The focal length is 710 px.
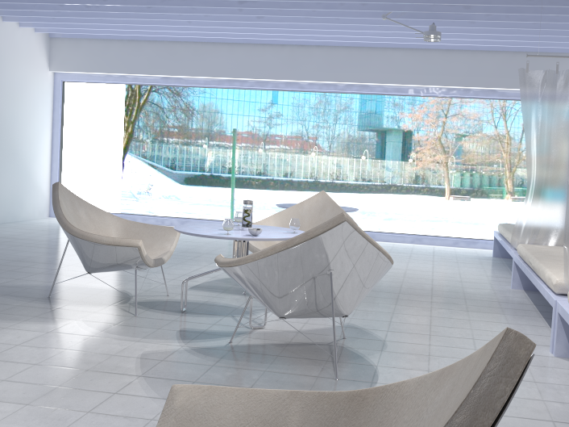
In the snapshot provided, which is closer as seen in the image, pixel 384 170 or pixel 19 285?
pixel 19 285

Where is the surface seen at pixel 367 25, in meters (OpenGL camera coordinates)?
(0.92, 2.08, -7.86)

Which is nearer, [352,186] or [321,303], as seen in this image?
[321,303]

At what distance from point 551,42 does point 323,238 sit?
6.04 metres

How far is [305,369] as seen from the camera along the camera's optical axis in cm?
340

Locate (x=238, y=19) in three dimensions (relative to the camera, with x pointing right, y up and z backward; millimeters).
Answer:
(-504, 2112, -7806)

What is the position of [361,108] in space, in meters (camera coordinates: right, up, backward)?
(1.17, 1.59, -10.77)

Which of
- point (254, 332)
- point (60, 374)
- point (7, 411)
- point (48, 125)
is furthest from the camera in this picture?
point (48, 125)

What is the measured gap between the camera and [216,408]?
5.14ft

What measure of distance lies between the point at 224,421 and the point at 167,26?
7768 mm

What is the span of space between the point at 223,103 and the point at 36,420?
8927 mm

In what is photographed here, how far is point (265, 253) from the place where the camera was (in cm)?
330

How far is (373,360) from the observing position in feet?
11.8

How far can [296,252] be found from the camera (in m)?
3.28

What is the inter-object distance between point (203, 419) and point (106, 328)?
2580 millimetres

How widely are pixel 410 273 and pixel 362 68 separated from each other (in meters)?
3.37

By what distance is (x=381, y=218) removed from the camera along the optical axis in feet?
35.5

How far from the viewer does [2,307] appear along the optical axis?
4398 mm

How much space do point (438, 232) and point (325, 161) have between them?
6.66 ft

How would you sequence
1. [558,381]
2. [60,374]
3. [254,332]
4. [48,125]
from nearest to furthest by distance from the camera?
[60,374]
[558,381]
[254,332]
[48,125]

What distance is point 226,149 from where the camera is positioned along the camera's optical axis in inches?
443

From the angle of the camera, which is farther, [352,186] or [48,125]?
[352,186]

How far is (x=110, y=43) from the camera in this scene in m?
9.66
